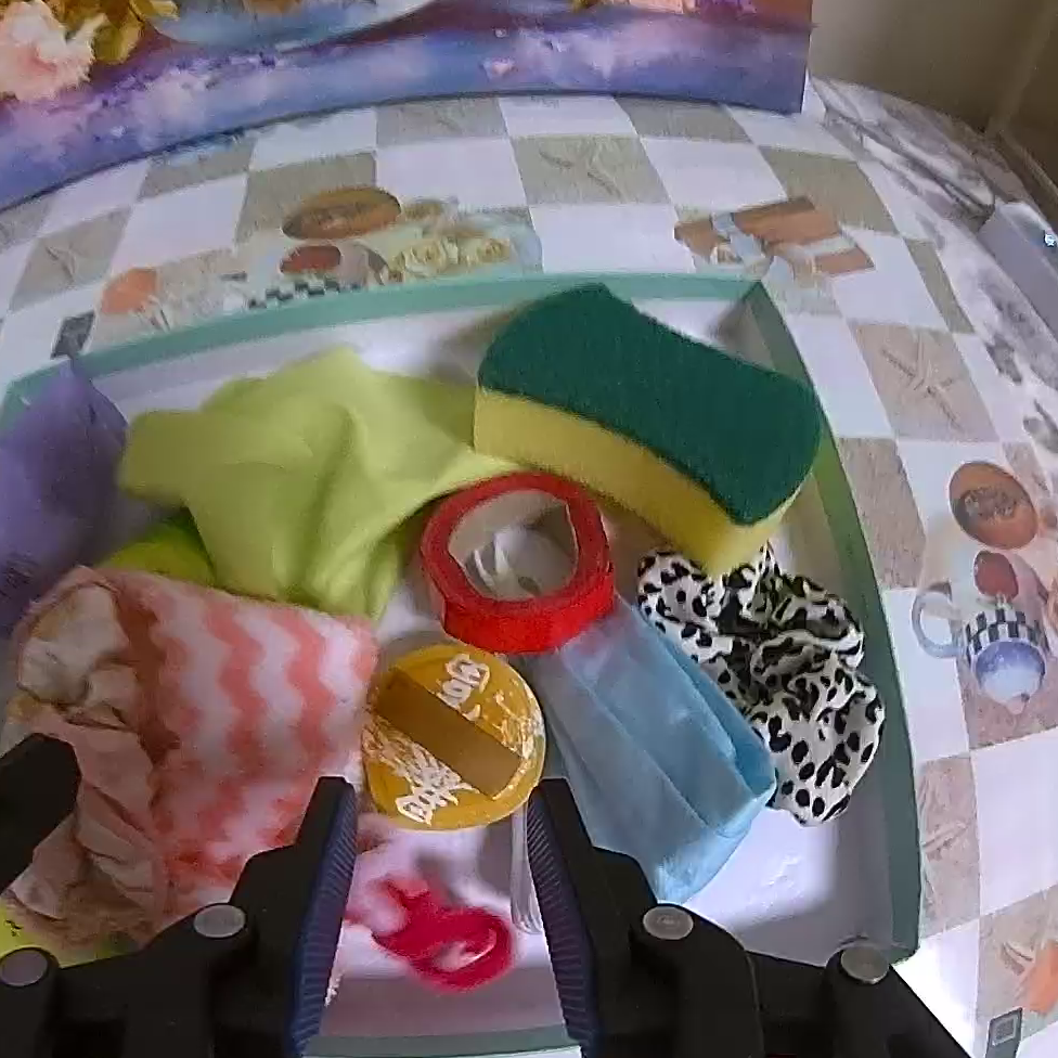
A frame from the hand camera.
Prompt: The red tape roll width, in centimetres?
Response: It measures about 4.9 cm.

Prompt: hey which is further back, the blue cloth at pixel <667, 769> or the purple packet
Response: That's the purple packet.

Prompt: how far between the spotted scrunchie at pixel <775, 642> and the blue cloth at pixel <667, 769>
Use centimetres.
Response: roughly 5.7 cm

Prompt: Find the depth of the red tape roll. Use centimetres.
Response: Roughly 16.9 cm from the viewpoint.

Prompt: Need depth of the spotted scrunchie from the camera. Use centimetres.
Response: 16.2 cm, roughly.

